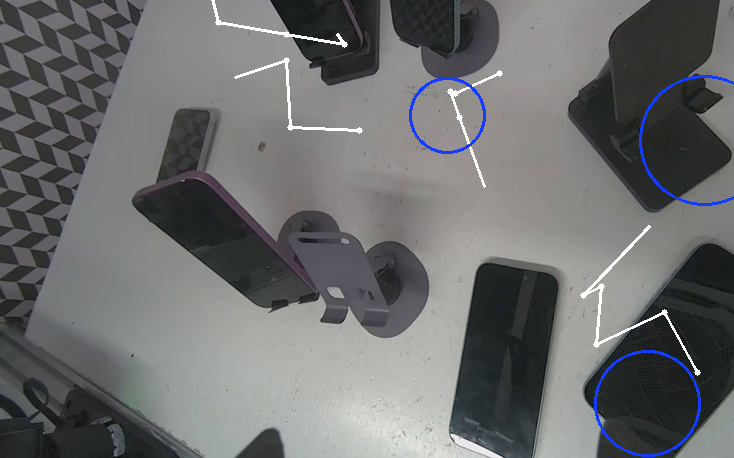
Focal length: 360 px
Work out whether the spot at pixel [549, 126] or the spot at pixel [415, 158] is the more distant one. the spot at pixel [415, 158]
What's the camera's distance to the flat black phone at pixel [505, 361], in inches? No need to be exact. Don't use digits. eleven inches
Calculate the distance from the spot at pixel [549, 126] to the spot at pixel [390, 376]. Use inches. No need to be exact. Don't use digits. ten inches
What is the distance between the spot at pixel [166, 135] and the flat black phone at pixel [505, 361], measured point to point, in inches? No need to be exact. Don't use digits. twenty inches
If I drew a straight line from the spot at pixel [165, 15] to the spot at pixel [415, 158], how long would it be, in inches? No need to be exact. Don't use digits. nineteen inches
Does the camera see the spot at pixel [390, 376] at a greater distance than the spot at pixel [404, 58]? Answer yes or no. no
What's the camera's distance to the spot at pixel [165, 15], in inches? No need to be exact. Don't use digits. twenty-four inches
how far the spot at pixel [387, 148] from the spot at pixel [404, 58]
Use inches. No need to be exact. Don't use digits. four inches
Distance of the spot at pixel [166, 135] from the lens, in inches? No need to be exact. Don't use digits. twenty-two inches
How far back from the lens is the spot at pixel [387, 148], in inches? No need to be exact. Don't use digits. fifteen inches
